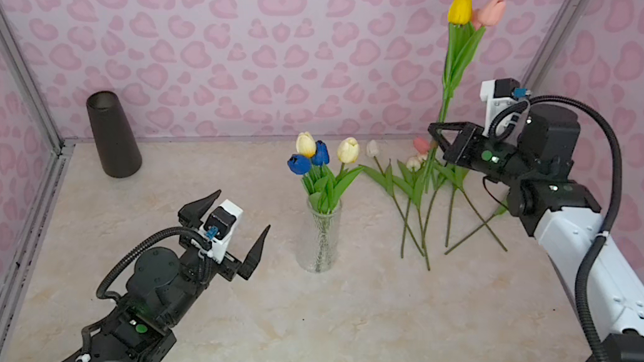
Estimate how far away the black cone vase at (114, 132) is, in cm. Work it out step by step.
Physical size: about 22.2 cm
Edges: (102, 88), (127, 177)
Size in the image = sqrt((127 - 102)^2 + (177 - 88)^2) = 92 px
Focal length: about 470 px
Depth = focal length * physical size / size in the image = 470 * 22.2 / 92 = 113.4 cm
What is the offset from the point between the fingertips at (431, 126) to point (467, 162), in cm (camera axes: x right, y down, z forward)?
2.8, 6.4, -7.9
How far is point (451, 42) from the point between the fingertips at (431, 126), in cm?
14.0
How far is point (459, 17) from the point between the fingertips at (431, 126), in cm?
18.0
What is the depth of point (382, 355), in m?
0.88
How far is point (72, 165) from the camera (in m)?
1.18
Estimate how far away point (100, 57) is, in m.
1.07
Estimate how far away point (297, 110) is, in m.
1.20
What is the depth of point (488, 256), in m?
1.01
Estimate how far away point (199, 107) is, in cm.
118.5
